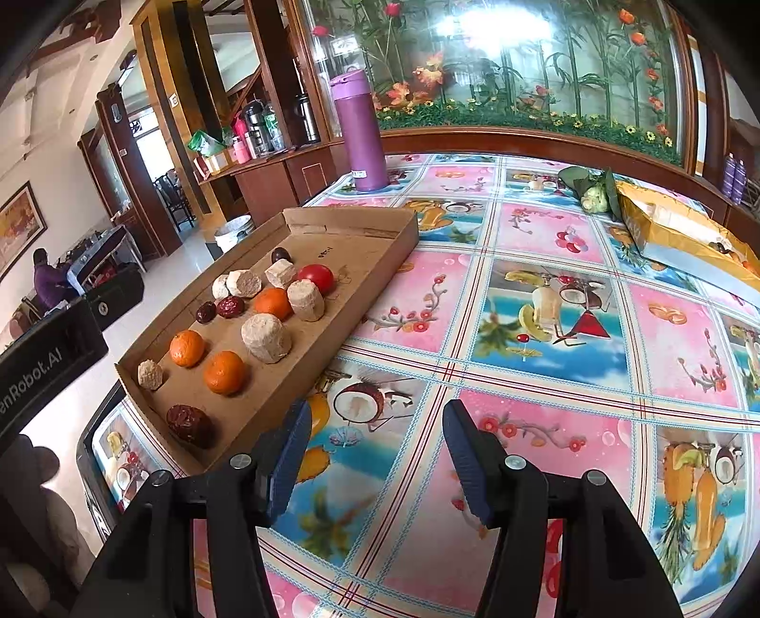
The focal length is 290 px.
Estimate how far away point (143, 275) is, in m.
2.664
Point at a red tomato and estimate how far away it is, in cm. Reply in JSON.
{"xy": [316, 277], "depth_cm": 25.0}
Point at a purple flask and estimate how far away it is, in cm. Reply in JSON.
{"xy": [360, 130], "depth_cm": 39.6}
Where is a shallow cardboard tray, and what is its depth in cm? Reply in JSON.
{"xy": [404, 233], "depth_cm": 26.5}
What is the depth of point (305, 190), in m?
1.400
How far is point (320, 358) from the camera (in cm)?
19.2
